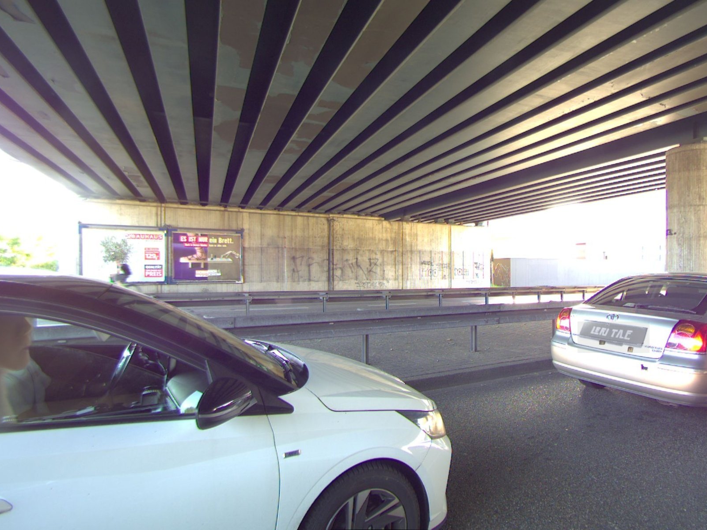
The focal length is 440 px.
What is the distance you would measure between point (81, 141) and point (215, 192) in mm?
9101

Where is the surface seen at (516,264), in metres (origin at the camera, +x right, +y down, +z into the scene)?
(13.96, -0.04, 36.37)

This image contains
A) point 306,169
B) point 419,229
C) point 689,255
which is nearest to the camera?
point 689,255

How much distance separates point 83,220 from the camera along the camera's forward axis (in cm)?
2140

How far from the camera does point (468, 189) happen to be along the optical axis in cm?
2334

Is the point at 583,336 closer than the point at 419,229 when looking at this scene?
Yes

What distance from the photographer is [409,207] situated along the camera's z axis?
30263 millimetres

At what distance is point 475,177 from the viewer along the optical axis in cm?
1861

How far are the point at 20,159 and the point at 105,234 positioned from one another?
21.7 feet

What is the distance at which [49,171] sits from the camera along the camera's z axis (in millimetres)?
17966

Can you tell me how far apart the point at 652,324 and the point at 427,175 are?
14.9 m

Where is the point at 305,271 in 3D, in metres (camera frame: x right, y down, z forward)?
(-2.90, 0.39, 27.05)

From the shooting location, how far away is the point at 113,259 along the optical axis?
22.4 meters

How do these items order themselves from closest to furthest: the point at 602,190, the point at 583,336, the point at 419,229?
1. the point at 583,336
2. the point at 602,190
3. the point at 419,229

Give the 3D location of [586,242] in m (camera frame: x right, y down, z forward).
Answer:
(36.58, -3.42, 66.12)

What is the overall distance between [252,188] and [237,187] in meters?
3.83

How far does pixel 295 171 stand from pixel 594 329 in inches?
573

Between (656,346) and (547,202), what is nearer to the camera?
(656,346)

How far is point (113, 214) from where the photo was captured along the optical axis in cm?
2249

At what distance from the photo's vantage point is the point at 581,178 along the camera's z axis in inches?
723

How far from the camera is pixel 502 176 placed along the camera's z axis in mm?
20430

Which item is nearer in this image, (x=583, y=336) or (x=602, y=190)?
(x=583, y=336)

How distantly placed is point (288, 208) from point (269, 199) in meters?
2.07
